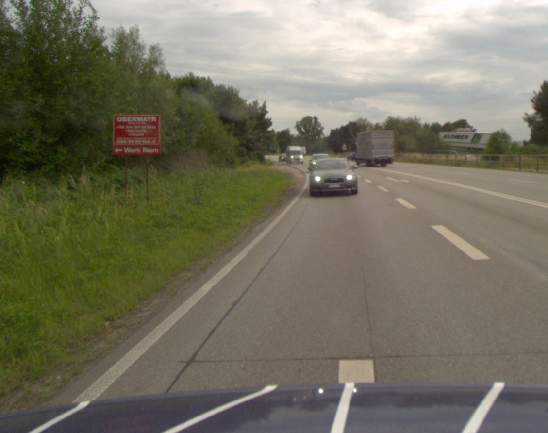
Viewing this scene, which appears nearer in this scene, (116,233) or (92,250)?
(92,250)

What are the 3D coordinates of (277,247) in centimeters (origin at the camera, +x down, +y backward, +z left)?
(56, -844, -14)

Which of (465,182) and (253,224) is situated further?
(465,182)

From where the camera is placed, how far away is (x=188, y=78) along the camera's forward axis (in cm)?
4969

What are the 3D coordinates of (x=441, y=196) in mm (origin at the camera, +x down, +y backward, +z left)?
(-664, -15154, -6100)

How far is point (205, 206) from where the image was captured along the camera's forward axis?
1318 centimetres

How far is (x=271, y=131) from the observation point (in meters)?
63.7

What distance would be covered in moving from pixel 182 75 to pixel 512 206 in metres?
44.7

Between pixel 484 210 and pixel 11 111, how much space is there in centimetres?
1372

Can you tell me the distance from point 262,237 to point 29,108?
9825mm

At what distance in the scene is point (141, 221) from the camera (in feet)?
34.9

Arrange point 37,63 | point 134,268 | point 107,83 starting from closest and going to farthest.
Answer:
1. point 134,268
2. point 37,63
3. point 107,83

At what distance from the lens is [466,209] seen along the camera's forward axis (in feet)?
38.1

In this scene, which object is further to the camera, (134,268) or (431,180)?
(431,180)

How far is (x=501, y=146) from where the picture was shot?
42862 millimetres

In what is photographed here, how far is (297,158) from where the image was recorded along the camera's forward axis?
218 feet

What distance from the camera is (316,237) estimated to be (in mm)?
9088

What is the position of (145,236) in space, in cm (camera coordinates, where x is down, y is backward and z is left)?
(34, -908, 233)

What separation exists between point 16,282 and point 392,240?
5.79 metres

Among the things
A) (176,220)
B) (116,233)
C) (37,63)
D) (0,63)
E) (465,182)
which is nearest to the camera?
(116,233)

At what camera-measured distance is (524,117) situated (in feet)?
207

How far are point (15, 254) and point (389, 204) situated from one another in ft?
32.8

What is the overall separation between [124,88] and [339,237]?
12.3 m
